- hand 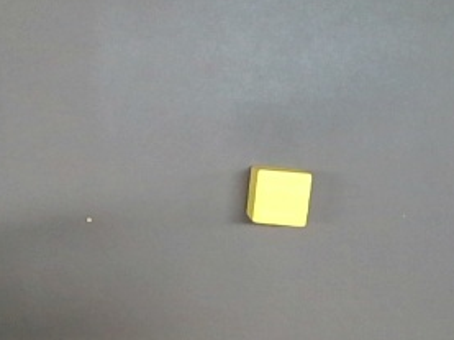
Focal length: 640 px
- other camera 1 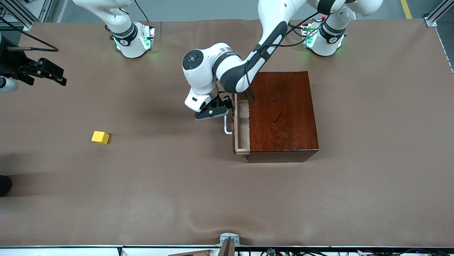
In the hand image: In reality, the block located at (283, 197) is 2.3 inches wide.
